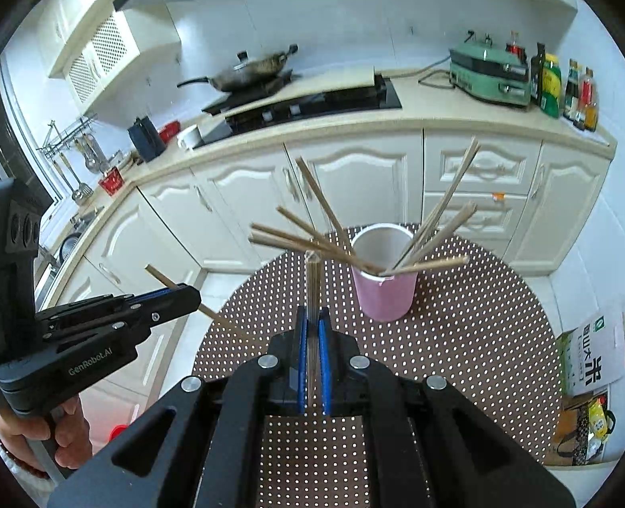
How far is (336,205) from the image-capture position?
83.7 centimetres

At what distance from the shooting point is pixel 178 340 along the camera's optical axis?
1196mm

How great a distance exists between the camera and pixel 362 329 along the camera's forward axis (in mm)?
324

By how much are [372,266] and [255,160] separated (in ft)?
2.041

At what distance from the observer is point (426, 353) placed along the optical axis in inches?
10.79

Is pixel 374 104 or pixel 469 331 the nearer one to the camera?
pixel 469 331

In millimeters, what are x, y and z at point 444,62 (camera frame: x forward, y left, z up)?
(721, -586, 841)

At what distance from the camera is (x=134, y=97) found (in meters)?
1.073

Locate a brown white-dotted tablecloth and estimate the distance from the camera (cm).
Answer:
(471,331), 27.0 cm

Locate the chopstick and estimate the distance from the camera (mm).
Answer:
(312, 288), 115 mm

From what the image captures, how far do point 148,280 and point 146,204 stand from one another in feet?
1.241

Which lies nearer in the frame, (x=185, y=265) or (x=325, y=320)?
(x=325, y=320)

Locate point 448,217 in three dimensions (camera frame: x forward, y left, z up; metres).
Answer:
(0.757, -0.469, 0.126)

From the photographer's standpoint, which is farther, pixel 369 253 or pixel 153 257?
pixel 153 257

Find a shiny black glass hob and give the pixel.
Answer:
[311, 103]

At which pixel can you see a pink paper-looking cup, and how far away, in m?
(385, 292), 0.261 m

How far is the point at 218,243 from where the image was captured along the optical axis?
3.846ft

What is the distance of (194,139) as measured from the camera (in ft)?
2.695

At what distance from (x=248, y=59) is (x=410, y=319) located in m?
1.013

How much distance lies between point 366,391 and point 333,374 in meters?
0.013

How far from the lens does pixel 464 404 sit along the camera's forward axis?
54 millimetres
